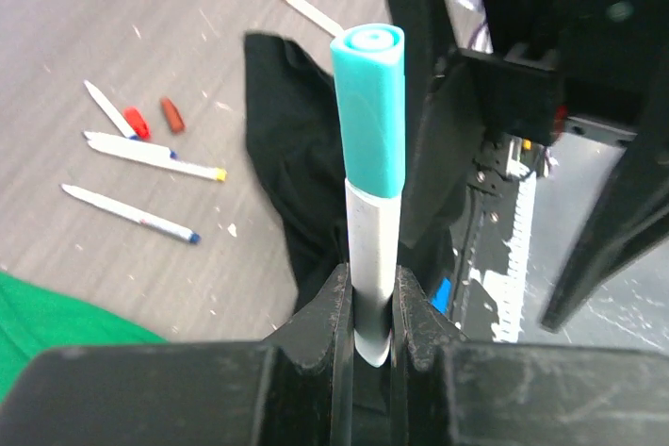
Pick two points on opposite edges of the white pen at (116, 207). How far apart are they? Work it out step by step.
Real size ≈ 13.3 cm
Endpoints: (61, 187), (199, 239)
Size in the image = √((199 − 61)² + (239 − 187)²) = 147 px
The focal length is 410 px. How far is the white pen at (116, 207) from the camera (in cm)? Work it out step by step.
Distance from the camera = focal length × real size ÷ size in the image = 410 × 13.3 ÷ 147 = 37.1 cm
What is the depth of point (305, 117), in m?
0.469
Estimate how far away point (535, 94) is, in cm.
16.9
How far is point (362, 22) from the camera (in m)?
0.577
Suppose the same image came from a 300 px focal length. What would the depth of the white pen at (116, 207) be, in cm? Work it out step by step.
Distance from the camera = focal length × real size ÷ size in the image = 300 × 13.3 ÷ 147 = 27.1 cm
